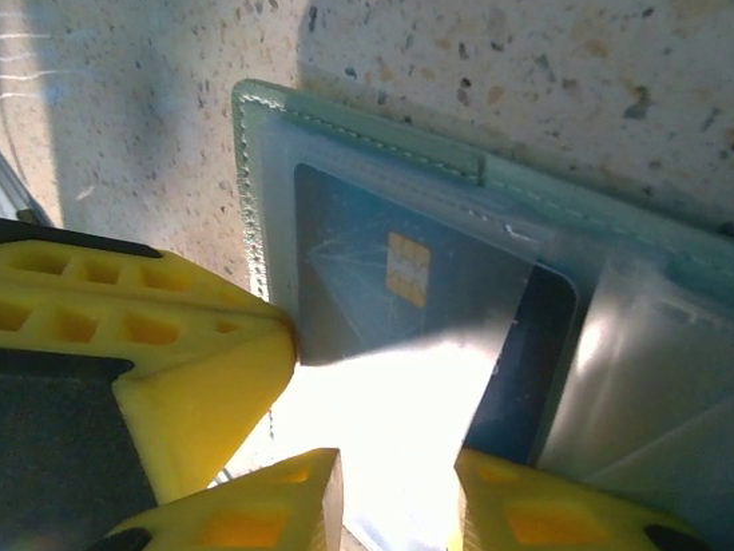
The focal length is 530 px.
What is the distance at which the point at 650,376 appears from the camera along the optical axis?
60 mm

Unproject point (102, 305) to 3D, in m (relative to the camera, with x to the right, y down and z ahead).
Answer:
(-0.049, 0.006, 0.098)

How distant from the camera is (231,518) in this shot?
71 mm

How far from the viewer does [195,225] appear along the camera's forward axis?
0.530ft

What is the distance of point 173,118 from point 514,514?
0.133 m

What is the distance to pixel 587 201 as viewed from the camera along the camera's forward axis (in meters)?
0.062

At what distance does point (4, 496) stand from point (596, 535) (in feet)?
0.292

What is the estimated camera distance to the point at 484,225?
0.233 feet

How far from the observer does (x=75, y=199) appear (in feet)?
0.884

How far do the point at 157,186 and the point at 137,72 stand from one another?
0.118ft

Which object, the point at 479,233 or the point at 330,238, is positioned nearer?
the point at 479,233

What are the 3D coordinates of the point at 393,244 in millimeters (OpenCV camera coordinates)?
(4, -5, 85)

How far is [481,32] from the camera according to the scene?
0.068 metres

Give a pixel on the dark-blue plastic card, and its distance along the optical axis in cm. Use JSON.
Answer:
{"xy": [397, 288], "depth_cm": 8.8}

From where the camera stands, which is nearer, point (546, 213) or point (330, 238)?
point (546, 213)

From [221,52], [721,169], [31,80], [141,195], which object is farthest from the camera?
[31,80]

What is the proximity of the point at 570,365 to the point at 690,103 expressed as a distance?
3.4 cm

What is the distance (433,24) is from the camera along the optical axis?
0.073 m
